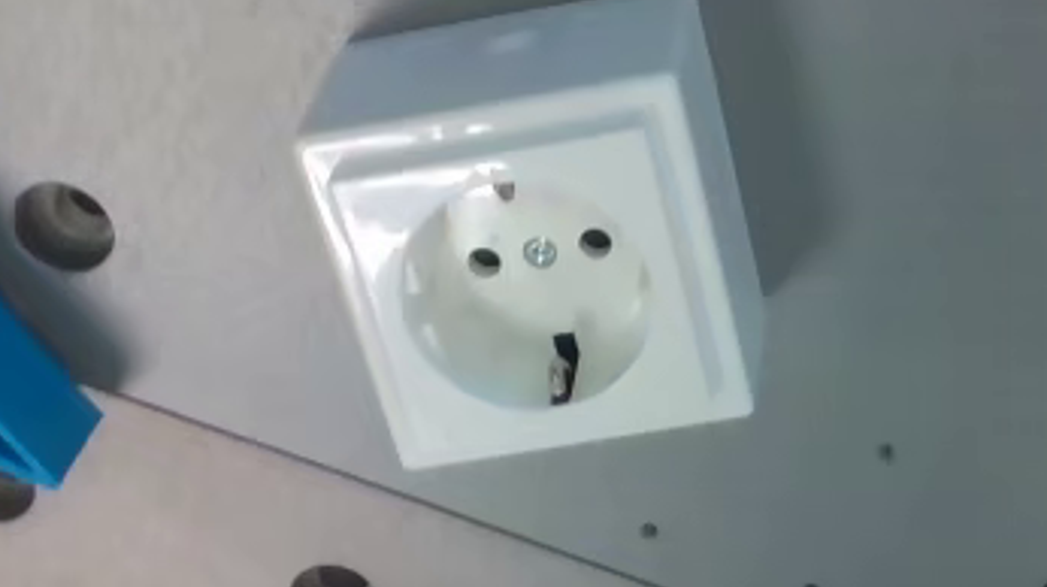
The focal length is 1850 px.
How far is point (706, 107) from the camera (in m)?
0.307
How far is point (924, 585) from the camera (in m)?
0.377
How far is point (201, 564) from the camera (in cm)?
37.6
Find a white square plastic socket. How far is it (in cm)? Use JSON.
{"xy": [518, 173], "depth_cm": 28.2}
